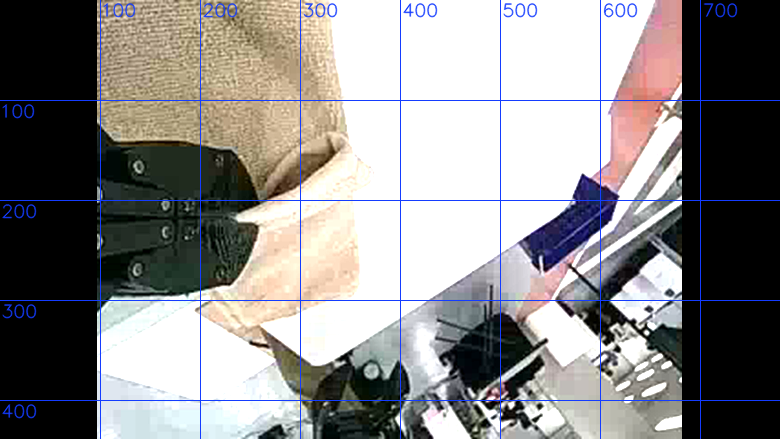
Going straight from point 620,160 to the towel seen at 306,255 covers 358.8 centimeters.
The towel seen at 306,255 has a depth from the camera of 40.6 centimeters.
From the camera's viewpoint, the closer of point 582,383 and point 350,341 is point 350,341.
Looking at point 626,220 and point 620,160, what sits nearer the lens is point 620,160.
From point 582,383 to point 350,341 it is 627.3 centimeters.
